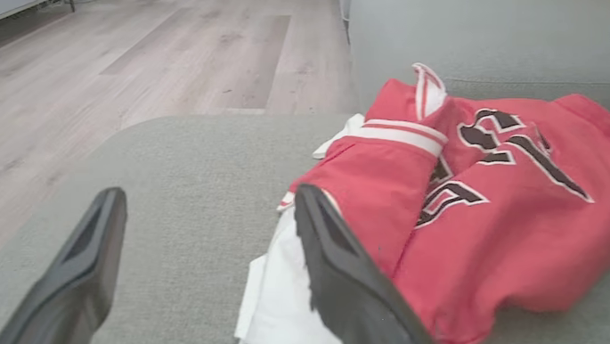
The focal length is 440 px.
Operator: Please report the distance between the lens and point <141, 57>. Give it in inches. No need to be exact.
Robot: 71 in
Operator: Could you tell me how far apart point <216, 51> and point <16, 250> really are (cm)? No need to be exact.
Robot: 167 cm
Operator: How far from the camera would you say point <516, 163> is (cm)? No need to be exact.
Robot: 29 cm
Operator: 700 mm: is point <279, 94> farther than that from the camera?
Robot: Yes
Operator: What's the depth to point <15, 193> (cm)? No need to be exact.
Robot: 95 cm
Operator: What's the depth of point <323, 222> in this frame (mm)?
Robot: 94 mm
